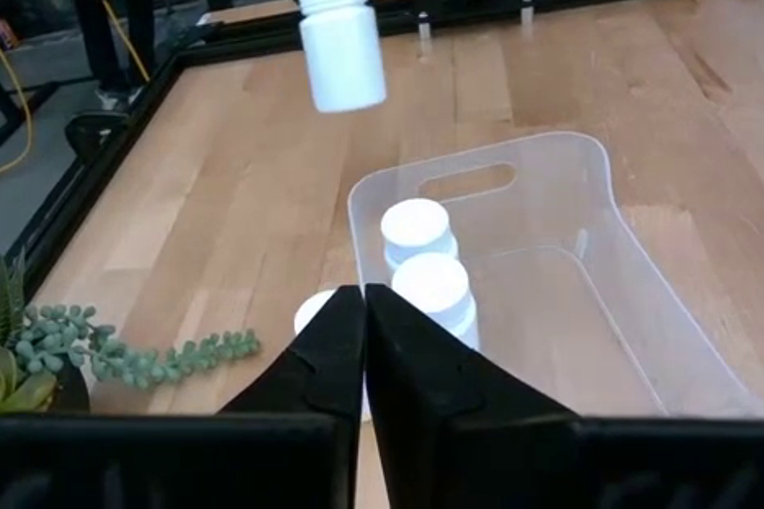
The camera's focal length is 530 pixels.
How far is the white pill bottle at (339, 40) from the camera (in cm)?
28.3
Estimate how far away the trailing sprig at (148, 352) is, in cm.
30.1
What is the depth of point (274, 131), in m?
0.524
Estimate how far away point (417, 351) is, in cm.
7.5
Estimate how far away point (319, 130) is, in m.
0.507
